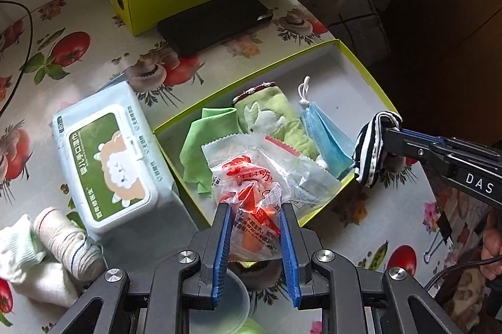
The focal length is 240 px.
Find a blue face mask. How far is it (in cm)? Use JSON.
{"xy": [335, 147], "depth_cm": 25.4}
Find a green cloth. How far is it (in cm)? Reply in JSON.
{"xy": [215, 124], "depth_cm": 21.6}
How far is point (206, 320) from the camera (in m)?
0.151
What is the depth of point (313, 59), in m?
0.316
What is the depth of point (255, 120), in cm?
23.8
